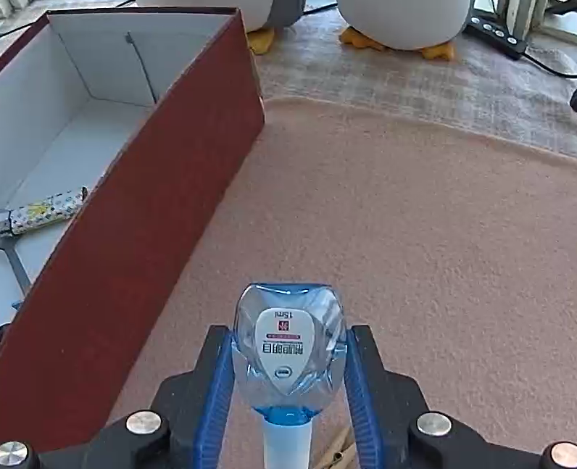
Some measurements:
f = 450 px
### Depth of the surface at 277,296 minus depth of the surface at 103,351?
About -0.100 m.

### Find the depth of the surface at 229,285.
About 0.267 m.

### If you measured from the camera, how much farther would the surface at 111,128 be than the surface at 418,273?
About 0.098 m.

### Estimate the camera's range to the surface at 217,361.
About 0.100 m.

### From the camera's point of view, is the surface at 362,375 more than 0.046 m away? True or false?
True.

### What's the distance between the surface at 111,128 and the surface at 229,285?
About 0.190 m.

